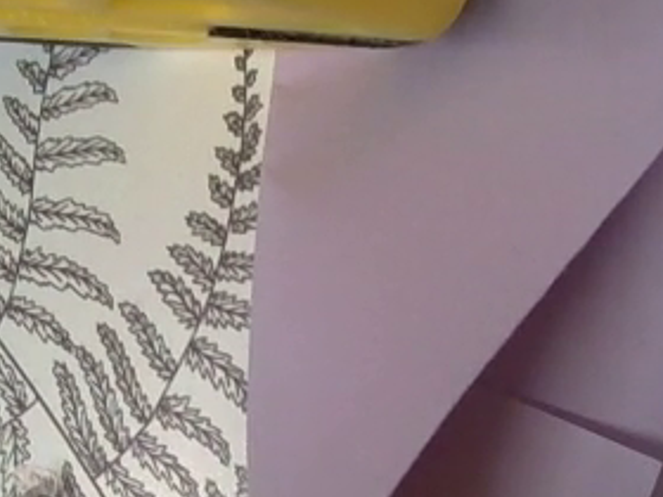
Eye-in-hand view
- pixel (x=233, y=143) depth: 10.9 cm.
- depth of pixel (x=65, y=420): 11.1 cm.
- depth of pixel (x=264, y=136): 10.7 cm.
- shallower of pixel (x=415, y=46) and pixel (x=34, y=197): Pixel (x=415, y=46).
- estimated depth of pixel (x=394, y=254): 9.3 cm.
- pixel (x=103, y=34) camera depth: 9.1 cm.
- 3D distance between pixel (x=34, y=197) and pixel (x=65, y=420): 2.9 cm.
